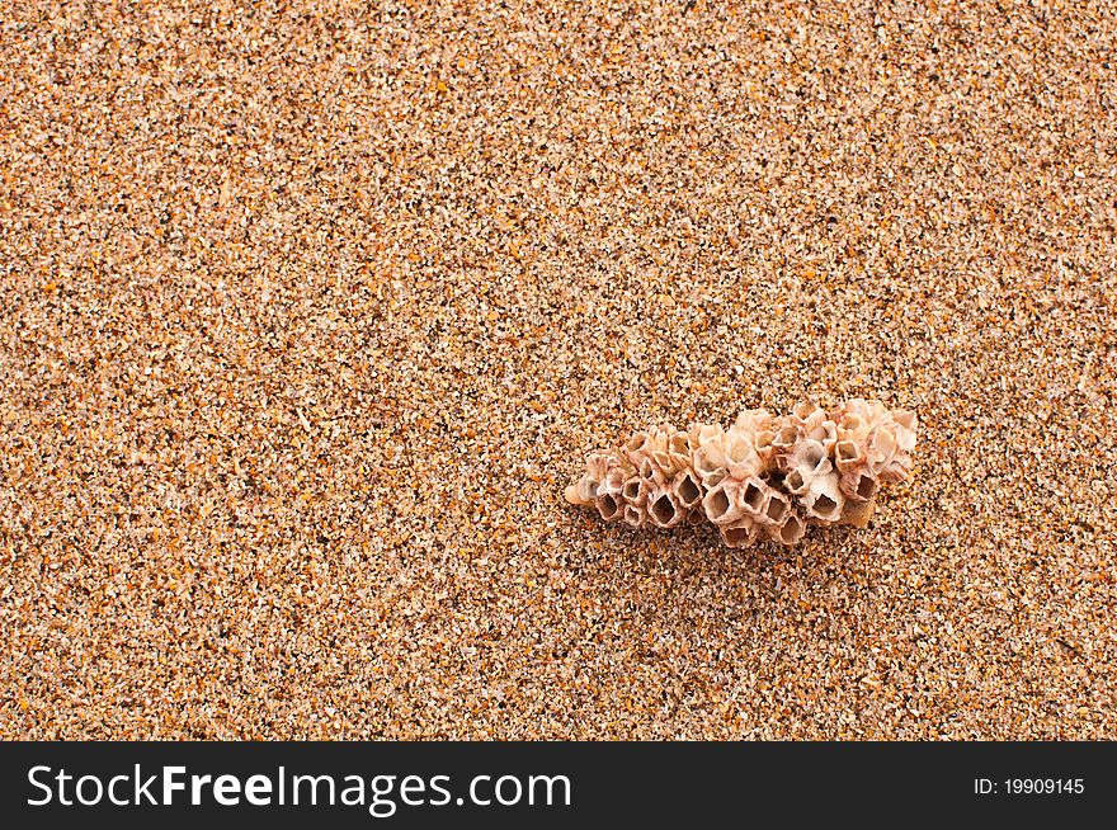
Measured from the camera, the white shell is 0.271 m away.
Point (724, 708) appears at a camera distance of 0.280 m.
The photo places point (215, 391) at a depth of 0.287 m.
A straight line from point (255, 482) to the white shell seen at (754, 472) would be 0.086 m long.
The distance from the camera to point (779, 652) is 0.282 m.
Point (215, 391) and point (724, 708) are 0.104 m apart.
